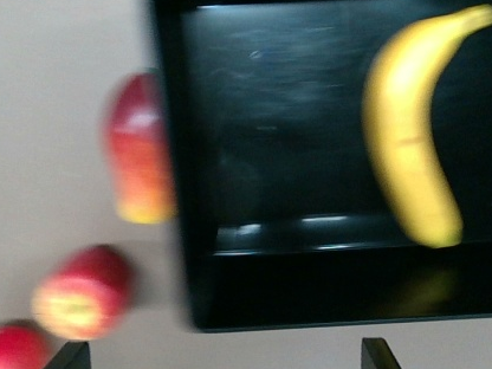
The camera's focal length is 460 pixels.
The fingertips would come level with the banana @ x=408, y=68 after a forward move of 0.180 metres.
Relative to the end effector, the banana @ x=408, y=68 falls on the right.
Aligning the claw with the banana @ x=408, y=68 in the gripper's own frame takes 0.119 metres to the right and 0.126 metres up.
